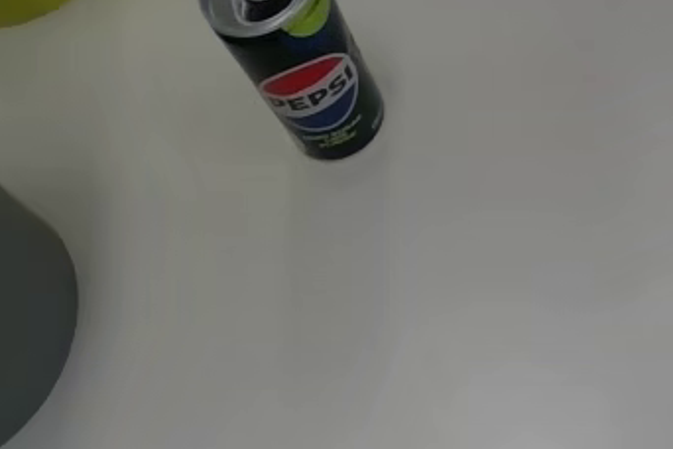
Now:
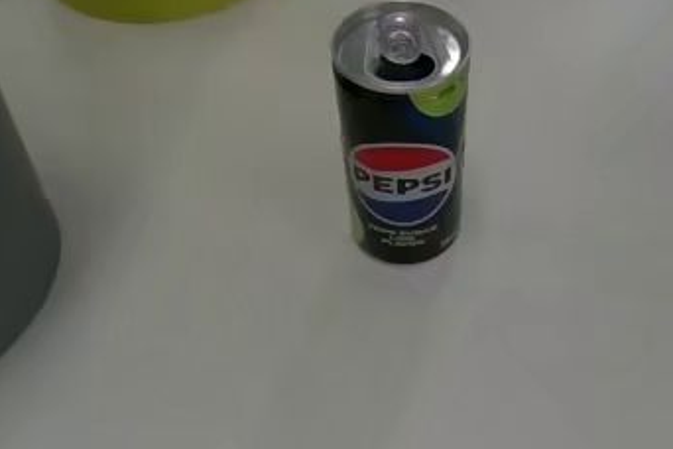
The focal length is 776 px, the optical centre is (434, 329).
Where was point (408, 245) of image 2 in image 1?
[343, 141]
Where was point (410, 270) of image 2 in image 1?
[355, 160]
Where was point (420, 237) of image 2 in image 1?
[350, 130]
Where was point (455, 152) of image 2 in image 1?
[346, 50]
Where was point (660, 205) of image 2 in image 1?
[554, 10]
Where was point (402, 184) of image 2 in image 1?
[313, 97]
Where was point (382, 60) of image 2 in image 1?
[248, 2]
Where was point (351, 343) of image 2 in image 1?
[329, 243]
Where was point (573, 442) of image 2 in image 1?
[536, 257]
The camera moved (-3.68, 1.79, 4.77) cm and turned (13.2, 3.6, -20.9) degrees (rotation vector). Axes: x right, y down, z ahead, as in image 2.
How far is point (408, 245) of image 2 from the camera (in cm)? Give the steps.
Match in image 1: (343, 141)
Lens distortion: small
Without the rotation = (343, 141) rotated by (-13.2, -3.6, 20.9) degrees = (337, 291)
Parallax in x = 337 − 408 = -71 px
Pixels from centre = 337 − 434 = -97 px
Depth = (focal length × move right − pixels from centre × move ahead) / parallax = (776 × (-3.68) − (-97) × 4.77) / (-71) = (-2855.68 − (-462.69)) / (-71) = -2392.99 / (-71) = 33.7 cm
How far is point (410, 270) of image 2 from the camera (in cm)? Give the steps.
Match in image 1: (355, 160)
Lens distortion: small
Without the rotation = (355, 160) rotated by (-13.2, -3.6, 20.9) degrees = (341, 312)
Parallax in x = 341 − 410 = -69 px
Pixels from centre = 341 − 434 = -93 px
Depth = (focal length × move right − pixels from centre × move ahead) / parallax = (776 × (-3.68) − (-93) × 4.77) / (-69) = (-2855.68 − (-443.61)) / (-69) = -2412.07 / (-69) = 35.0 cm
